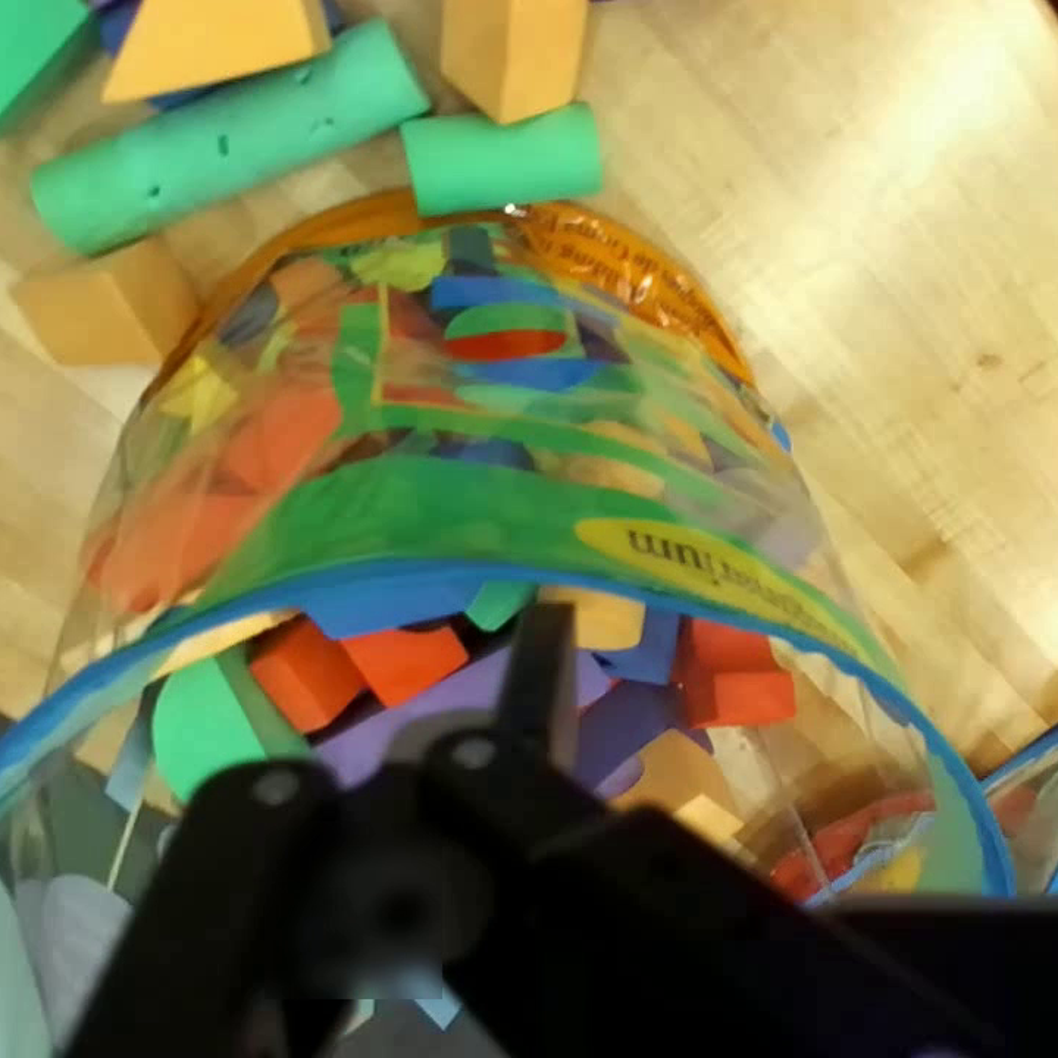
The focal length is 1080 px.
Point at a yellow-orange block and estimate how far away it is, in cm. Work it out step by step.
Pixel: (110, 310)
Opposite edges: (37, 337), (193, 288)
Apparent size = √((193 − 37)² + (337 − 288)²) = 164 px
Actual size ≈ 6.6 cm
Distance from the camera = focal length × actual size ÷ apparent size = 1080 × 6.6 ÷ 164 = 43.5 cm
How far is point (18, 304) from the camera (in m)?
0.44
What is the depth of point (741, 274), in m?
0.49
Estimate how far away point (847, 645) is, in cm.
24.9
